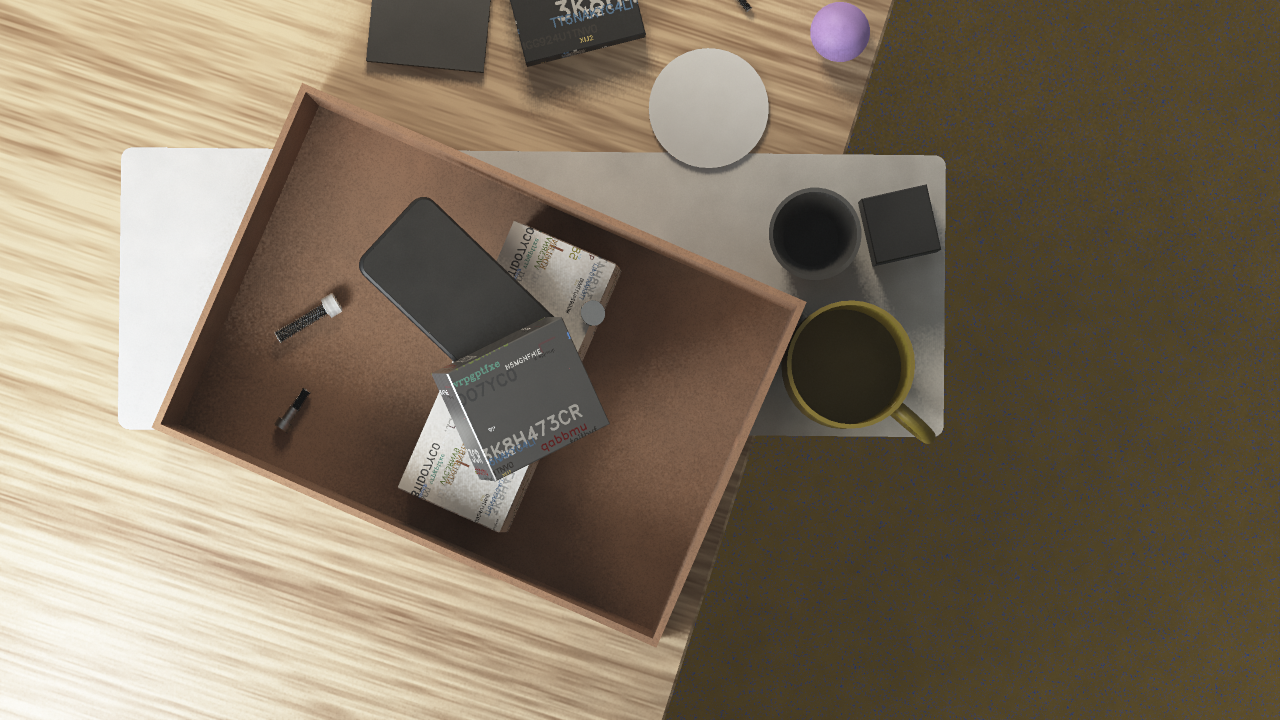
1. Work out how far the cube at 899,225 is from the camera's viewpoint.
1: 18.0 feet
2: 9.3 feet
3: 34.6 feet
2
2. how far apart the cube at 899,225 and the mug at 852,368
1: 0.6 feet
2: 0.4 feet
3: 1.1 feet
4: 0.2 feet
2
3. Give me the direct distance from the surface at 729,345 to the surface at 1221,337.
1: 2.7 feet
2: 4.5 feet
1
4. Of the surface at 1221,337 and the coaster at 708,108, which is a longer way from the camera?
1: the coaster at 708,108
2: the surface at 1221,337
2
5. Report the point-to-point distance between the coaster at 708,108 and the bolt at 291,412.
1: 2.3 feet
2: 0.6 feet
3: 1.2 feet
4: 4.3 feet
3
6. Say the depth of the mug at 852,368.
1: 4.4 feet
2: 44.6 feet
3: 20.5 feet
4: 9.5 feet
4
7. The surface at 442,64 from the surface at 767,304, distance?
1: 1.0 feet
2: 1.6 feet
1
